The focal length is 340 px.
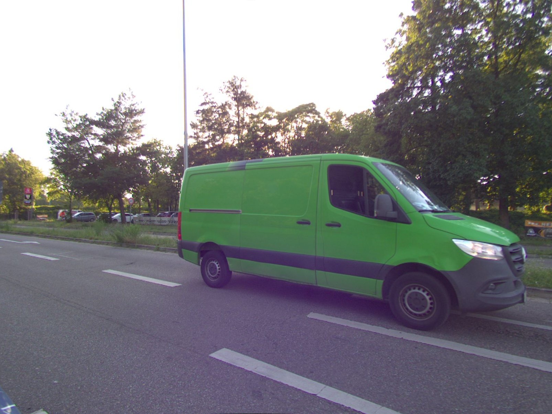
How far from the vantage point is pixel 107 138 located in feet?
117

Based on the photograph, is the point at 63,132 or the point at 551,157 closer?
the point at 551,157

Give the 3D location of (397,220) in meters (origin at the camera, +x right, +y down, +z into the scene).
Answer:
(1.55, 0.17, 4.50)

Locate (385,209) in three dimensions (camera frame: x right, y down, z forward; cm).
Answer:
(143, 3, 460)

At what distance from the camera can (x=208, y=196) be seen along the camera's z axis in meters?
6.55

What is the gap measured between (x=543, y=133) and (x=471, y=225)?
66.2 feet

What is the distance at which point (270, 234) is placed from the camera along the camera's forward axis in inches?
221

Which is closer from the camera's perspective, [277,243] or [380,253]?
[380,253]

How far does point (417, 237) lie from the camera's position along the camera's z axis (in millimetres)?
4343

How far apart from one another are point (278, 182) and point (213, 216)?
1.55m

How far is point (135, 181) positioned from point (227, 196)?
32033 mm

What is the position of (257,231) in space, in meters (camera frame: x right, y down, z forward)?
(-0.31, 0.40, 5.77)

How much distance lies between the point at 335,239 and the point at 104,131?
3870 centimetres

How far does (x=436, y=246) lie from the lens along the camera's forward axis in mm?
4222

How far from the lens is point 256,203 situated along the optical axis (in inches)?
231

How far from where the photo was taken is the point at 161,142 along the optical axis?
224ft

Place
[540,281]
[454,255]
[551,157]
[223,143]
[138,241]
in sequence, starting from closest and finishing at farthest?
[454,255] → [540,281] → [138,241] → [551,157] → [223,143]

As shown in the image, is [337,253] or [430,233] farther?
[337,253]

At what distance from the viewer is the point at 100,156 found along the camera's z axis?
4202 cm

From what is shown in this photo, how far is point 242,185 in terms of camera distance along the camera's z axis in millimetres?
6065

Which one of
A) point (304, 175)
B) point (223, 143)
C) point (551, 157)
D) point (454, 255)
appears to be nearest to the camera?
point (454, 255)

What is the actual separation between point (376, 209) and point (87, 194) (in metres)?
37.2

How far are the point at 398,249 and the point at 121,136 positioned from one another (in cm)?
3741
